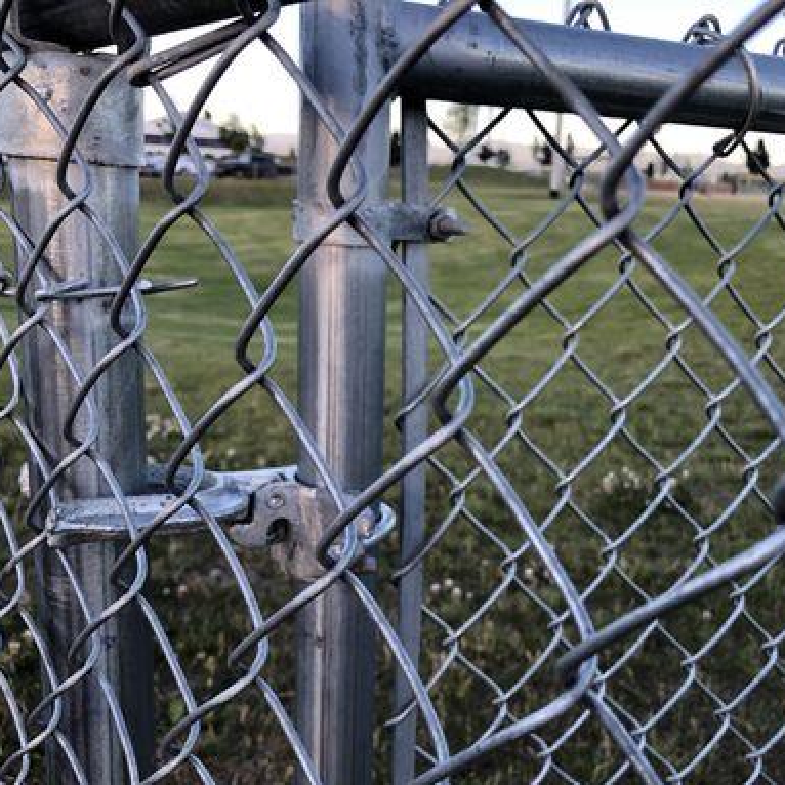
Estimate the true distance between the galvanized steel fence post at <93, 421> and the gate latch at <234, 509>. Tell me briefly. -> My estimate is 12.1 cm.
